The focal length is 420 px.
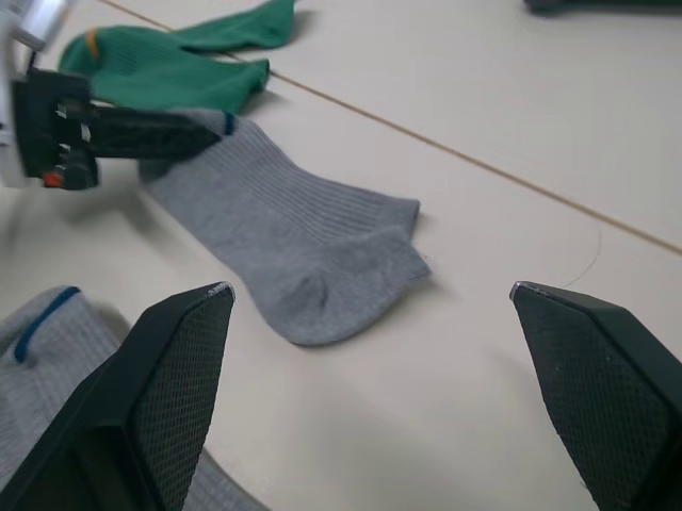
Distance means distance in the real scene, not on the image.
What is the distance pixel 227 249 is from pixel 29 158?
11.3 cm

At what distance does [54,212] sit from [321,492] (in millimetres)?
238

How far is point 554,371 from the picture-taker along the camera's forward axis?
84 mm

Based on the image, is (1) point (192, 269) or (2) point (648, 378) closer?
(2) point (648, 378)

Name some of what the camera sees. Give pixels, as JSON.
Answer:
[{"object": "table", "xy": [512, 96]}]

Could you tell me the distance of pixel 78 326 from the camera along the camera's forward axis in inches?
7.04

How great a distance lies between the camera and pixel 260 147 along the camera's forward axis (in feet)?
0.81

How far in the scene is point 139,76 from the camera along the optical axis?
0.35 metres

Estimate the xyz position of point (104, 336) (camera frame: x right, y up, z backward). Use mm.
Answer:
(-99, -35, -174)

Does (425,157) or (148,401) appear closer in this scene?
(148,401)

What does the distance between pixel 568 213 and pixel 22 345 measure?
254 mm

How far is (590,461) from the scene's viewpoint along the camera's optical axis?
0.237 feet

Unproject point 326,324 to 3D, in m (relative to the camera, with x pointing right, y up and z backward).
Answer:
(-0.006, -0.030, -0.176)

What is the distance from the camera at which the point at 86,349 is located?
0.17 metres

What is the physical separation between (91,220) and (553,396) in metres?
0.26

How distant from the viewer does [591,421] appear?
72 millimetres

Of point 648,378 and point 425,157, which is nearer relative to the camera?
point 648,378

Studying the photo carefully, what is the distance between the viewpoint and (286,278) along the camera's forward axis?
0.19 m
